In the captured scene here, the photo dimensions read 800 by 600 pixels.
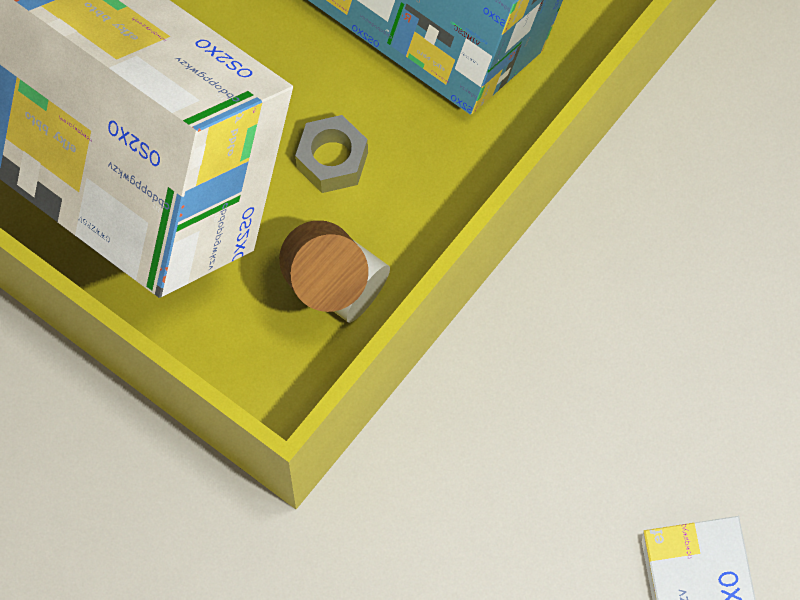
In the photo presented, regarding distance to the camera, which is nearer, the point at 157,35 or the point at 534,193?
the point at 157,35

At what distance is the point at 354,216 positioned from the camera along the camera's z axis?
169.5 centimetres

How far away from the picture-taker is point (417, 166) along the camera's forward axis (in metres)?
1.70

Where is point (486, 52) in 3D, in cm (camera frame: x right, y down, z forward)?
(4.2, -12.1, 165.3)

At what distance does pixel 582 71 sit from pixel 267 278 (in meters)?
0.19

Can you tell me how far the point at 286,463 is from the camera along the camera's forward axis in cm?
157.9

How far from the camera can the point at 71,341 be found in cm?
167.7

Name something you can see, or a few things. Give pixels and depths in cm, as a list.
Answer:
- cylinder (323, 266): 160.7 cm

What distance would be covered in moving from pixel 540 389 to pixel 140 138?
258 millimetres

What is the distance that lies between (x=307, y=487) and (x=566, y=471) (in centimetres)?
12.7

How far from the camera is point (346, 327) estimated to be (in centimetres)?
167.4

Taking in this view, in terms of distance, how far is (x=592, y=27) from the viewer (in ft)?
5.67

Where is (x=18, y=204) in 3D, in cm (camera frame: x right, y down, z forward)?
(-19.2, -4.8, 170.0)

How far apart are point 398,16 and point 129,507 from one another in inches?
10.87

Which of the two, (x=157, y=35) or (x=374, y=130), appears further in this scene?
(x=374, y=130)

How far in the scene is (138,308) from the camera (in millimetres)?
1679

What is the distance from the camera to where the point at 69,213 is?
62.23 inches

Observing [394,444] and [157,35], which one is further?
[394,444]
